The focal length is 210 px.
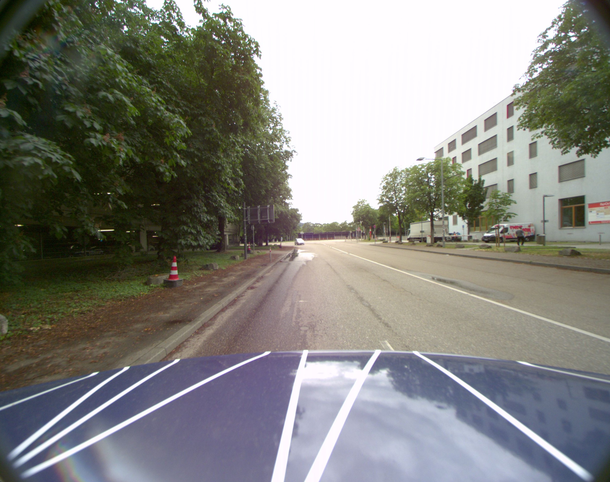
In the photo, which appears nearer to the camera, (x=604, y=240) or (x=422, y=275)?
(x=422, y=275)

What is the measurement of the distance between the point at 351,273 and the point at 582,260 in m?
10.6

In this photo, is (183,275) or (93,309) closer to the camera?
(93,309)

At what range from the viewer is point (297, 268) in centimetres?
1209

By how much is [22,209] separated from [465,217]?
44117mm

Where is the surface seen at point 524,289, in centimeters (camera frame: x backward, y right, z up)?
(-612, 624, -132)

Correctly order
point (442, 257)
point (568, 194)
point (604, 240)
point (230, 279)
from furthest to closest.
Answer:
1. point (568, 194)
2. point (604, 240)
3. point (442, 257)
4. point (230, 279)

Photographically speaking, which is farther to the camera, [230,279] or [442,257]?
[442,257]

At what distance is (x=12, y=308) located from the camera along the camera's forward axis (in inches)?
177

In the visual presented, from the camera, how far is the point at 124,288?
6636 millimetres

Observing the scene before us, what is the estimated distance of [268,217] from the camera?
15.6m

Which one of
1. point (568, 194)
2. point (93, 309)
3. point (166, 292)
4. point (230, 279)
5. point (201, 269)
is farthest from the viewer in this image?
point (568, 194)

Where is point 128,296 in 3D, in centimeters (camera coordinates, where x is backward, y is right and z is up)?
(-572, -475, -142)

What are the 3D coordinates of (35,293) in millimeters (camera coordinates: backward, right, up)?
(-5764, -7286, -1337)

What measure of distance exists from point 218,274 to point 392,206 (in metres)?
27.0

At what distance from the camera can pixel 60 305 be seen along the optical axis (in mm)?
4936

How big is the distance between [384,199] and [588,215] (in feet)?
66.7

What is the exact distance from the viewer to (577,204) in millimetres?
25170

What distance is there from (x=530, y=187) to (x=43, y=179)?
41644 millimetres

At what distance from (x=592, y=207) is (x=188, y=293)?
36719mm

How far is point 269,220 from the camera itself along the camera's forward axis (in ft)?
51.3

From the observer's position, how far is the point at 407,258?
584 inches

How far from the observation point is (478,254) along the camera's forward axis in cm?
1412
